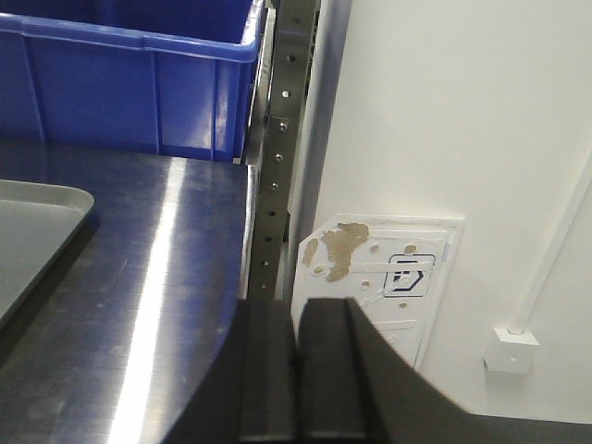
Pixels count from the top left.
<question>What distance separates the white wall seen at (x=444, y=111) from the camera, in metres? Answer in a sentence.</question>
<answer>Relative to the camera, the white wall seen at (x=444, y=111) sits at a depth of 0.786m.</answer>
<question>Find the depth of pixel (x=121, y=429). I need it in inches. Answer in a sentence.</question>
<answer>Pixel (x=121, y=429) has a depth from the camera of 9.7in.</answer>
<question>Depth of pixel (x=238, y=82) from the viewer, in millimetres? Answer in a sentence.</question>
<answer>The distance between the lens and pixel (x=238, y=82) is 537mm.</answer>
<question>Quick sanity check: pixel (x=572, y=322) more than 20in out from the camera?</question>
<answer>Yep.</answer>
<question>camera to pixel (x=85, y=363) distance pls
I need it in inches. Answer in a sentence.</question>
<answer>From the lens, pixel (x=85, y=363) is about 11.1in away.</answer>
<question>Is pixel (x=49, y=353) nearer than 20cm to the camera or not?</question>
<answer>Nope.</answer>
